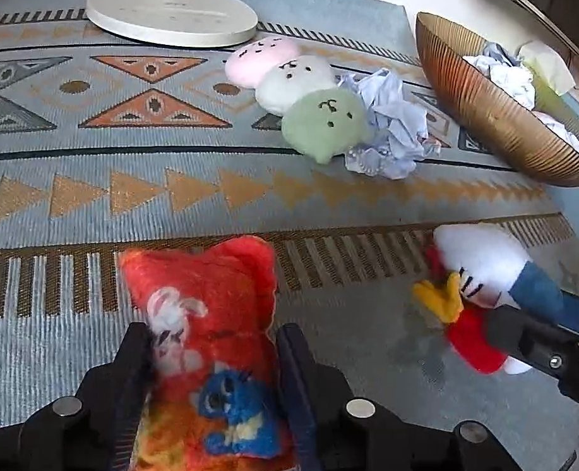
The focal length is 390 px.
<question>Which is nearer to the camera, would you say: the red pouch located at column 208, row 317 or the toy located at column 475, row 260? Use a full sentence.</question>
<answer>Measured from the camera, the closer of the red pouch located at column 208, row 317 and the toy located at column 475, row 260 is the red pouch.</answer>
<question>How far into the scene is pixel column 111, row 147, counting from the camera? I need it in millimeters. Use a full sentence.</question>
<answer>Pixel column 111, row 147 has a depth from the camera of 175 mm.</answer>
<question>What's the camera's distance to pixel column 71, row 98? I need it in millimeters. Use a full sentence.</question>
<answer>The distance from the camera to pixel column 71, row 98 is 189 mm.</answer>
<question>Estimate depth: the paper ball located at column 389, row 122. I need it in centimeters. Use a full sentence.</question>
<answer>The paper ball located at column 389, row 122 has a depth from the camera of 22.2 cm.</answer>
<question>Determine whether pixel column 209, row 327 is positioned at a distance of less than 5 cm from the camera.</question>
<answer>No.</answer>
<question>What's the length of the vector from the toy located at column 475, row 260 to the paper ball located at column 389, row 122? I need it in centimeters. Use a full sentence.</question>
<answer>The actual distance between the toy located at column 475, row 260 and the paper ball located at column 389, row 122 is close to 9.7 cm.</answer>
